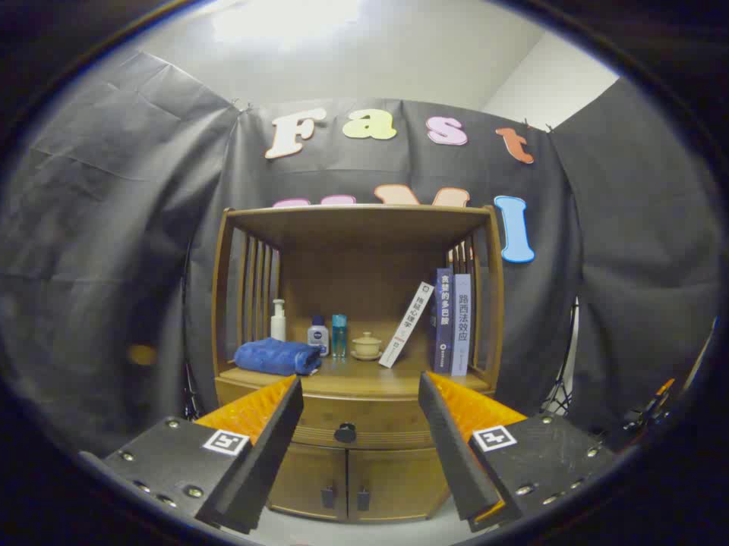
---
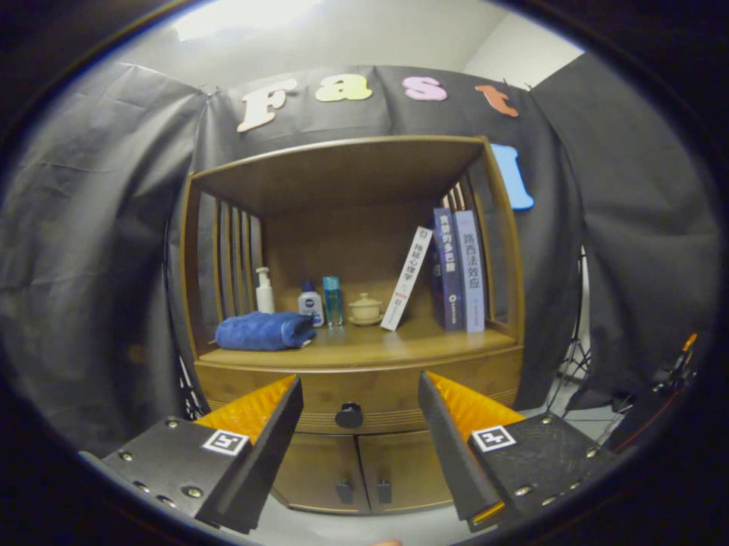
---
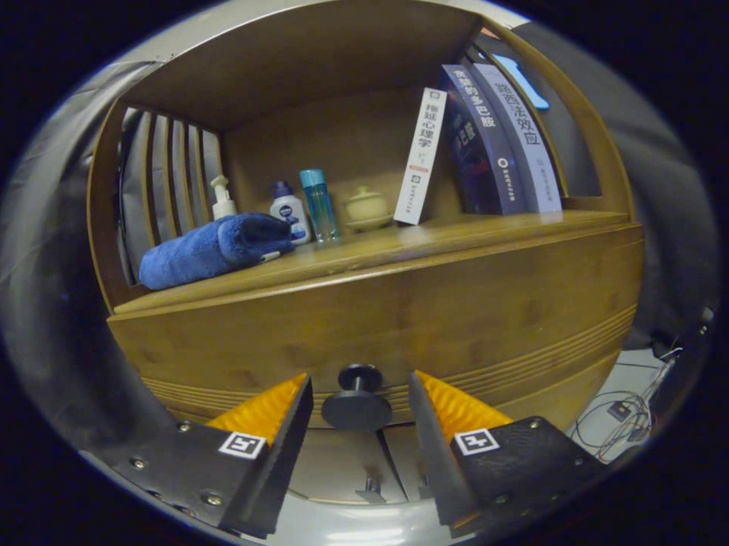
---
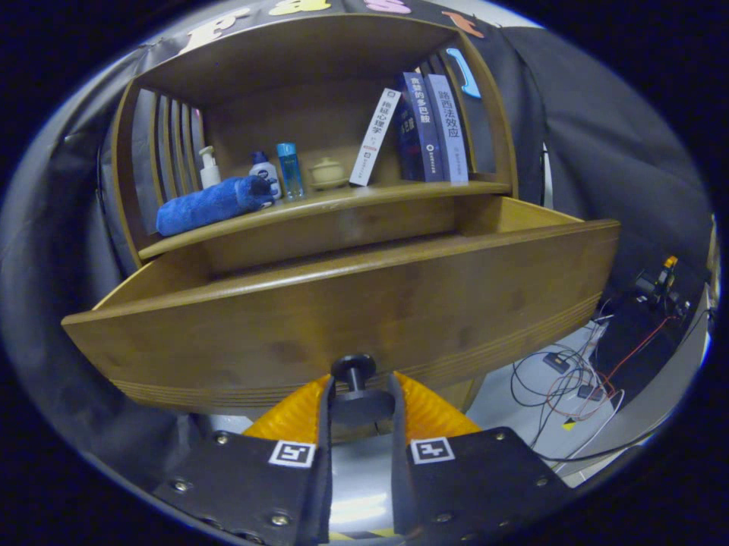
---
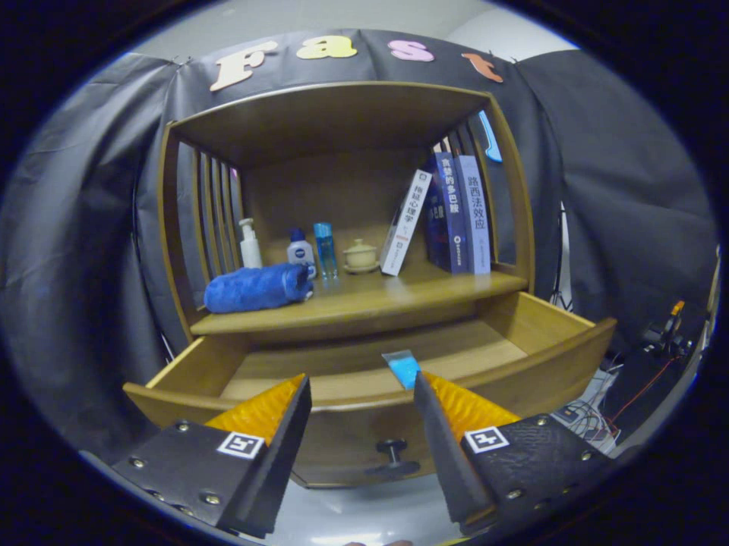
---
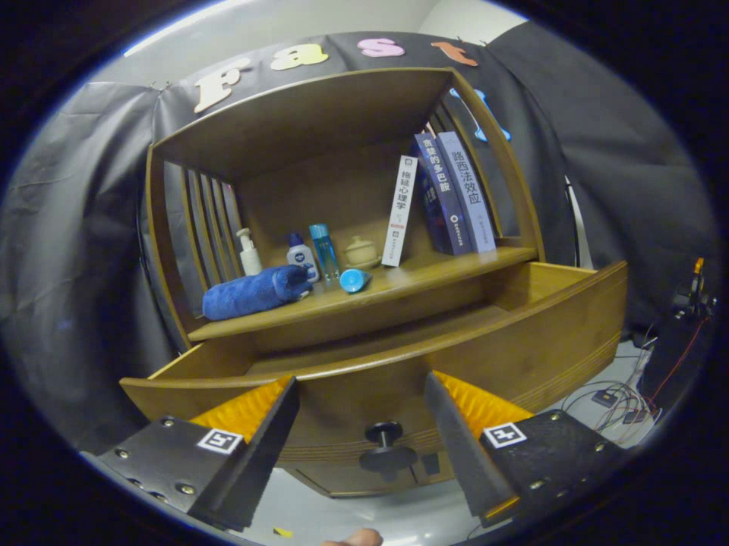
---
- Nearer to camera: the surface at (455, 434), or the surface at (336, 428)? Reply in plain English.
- The closer one is the surface at (455, 434).
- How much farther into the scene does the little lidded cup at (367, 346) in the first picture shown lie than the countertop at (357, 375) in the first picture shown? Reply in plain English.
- By about 5 in.
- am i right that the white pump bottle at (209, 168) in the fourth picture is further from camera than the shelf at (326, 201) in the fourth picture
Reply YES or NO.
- YES
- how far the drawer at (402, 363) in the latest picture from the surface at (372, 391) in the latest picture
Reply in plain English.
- I get 1 in.
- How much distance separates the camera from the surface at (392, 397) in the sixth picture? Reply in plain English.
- 5 in.
